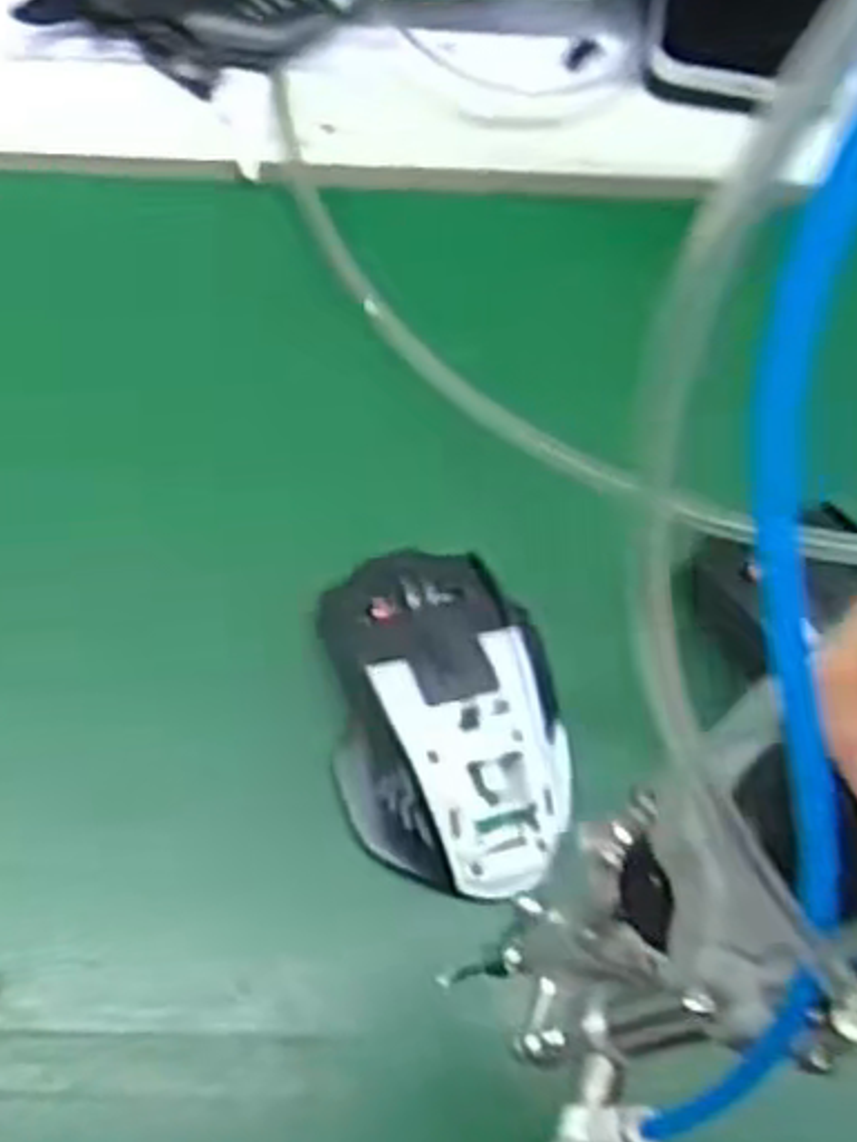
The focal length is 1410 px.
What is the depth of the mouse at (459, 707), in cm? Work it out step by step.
Edge pixels: (419, 551), (468, 903)
True span: about 11.5 cm
Span in the image = sqrt((468 - 419)^2 + (903 - 551)^2) = 355 px
Distance = focal length * true span / span in the image = 1410 * 11.5 / 355 = 45.7 cm
